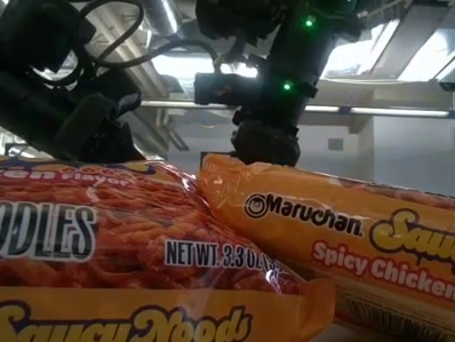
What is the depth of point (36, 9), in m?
0.33
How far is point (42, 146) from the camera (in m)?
0.36
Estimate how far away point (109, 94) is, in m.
0.30
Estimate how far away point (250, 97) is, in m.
0.35
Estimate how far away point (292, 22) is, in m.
0.34
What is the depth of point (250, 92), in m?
0.35
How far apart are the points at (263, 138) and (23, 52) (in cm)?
23.6
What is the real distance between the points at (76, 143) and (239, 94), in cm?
14.7
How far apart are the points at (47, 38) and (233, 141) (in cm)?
20.6
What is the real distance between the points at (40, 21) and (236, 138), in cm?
21.5
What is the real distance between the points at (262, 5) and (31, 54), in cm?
22.0
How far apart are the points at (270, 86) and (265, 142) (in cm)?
8.2
